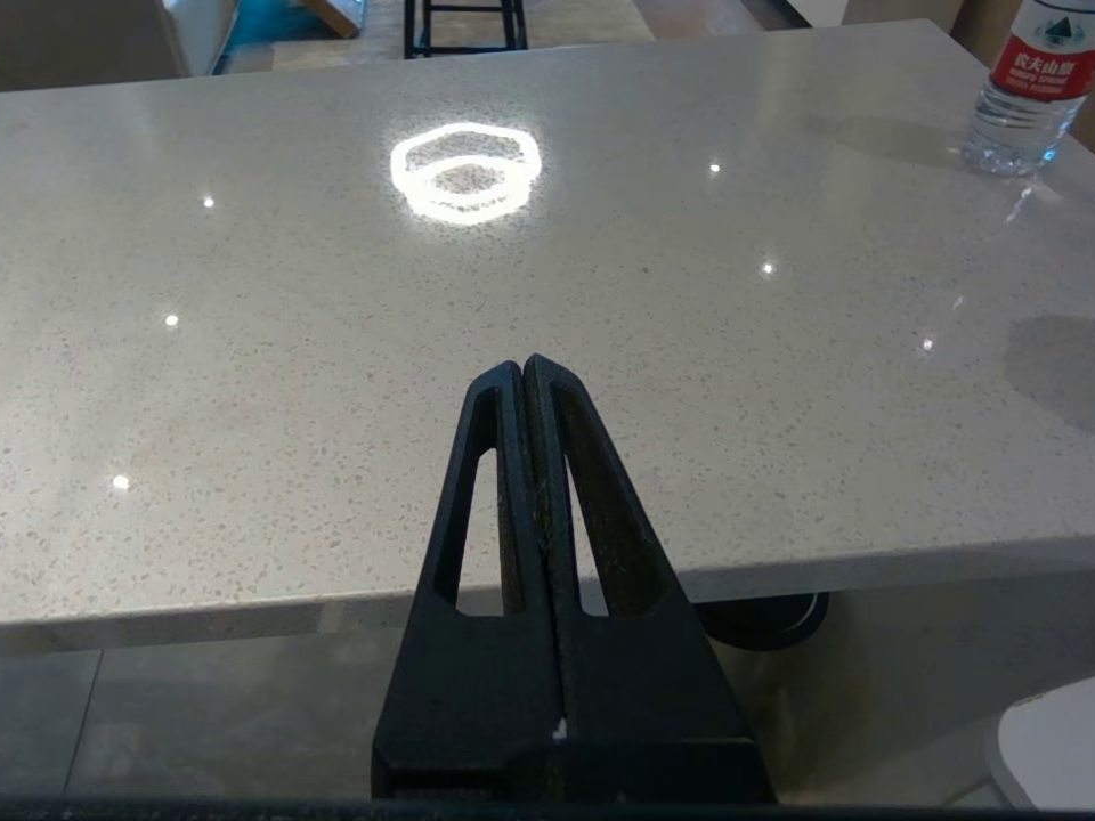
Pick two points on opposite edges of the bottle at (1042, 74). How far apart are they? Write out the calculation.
Actual span ≈ 6.4 cm
Endpoints: (1001, 52), (1084, 98)
Apparent span = √((1084 - 1001)² + (98 - 52)²) = 95 px
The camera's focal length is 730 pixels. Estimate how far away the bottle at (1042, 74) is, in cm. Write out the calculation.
Depth = focal length · actual span / apparent span = 730 · 6.4 / 95 = 49.2 cm
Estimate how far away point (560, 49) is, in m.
0.73
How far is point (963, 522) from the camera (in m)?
0.35
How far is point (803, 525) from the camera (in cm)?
35.6
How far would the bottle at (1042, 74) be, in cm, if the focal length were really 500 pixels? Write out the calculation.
Depth = focal length · actual span / apparent span = 500 · 6.4 / 95 = 33.7 cm
